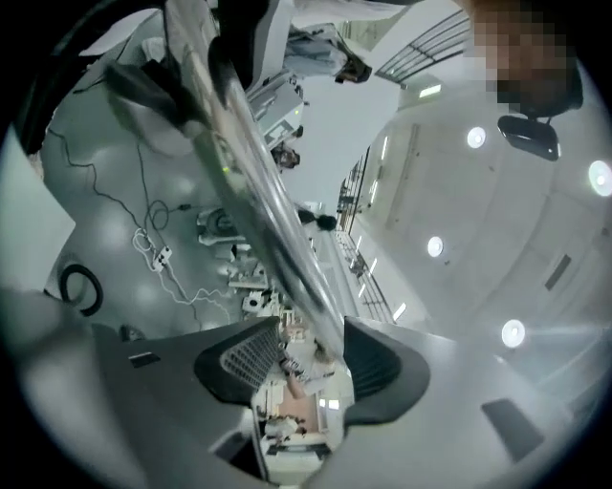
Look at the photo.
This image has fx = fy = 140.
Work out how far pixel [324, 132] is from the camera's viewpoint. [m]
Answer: 3.11 meters.
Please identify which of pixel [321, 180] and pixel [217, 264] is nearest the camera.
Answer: Pixel [217, 264].
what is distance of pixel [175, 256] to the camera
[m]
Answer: 1.15 meters.
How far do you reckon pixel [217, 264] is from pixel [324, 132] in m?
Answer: 3.82 meters.
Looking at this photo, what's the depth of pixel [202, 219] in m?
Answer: 1.54 meters.
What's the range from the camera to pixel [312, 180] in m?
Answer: 3.99 meters.
